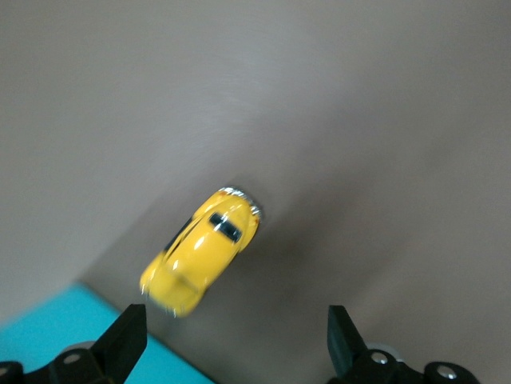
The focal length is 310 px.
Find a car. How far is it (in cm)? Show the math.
Position in the image: (222, 227)
Edges: (180, 231), (224, 269)
Apparent size = √((224 − 180)² + (269 − 231)²) = 58 px
Real size ≈ 3.9 cm
Depth = focal length × real size ÷ apparent size = 310 × 3.9 ÷ 58 = 20.8 cm
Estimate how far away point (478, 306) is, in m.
0.253
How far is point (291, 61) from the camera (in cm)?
22.3
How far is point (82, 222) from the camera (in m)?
0.235
